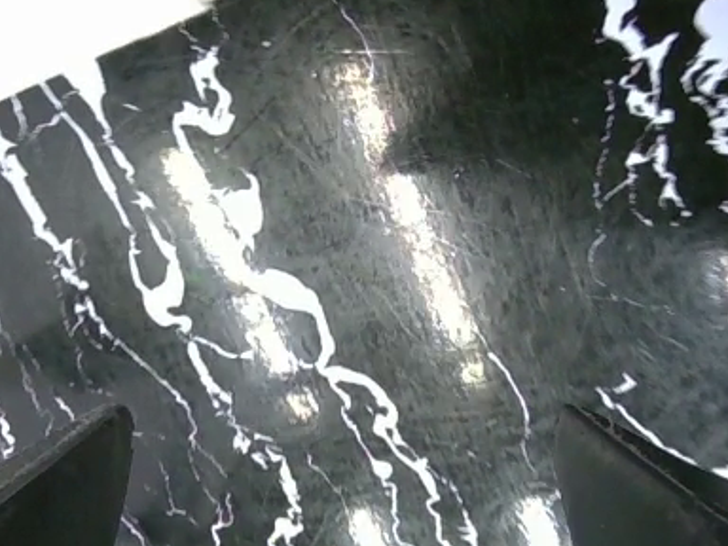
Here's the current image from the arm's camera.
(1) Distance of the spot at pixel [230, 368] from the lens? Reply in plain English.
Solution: I'd say 0.251 m.
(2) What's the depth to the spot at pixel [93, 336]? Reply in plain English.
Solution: Approximately 0.267 m.
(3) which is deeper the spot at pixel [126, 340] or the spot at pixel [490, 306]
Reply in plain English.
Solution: Probably the spot at pixel [126, 340].
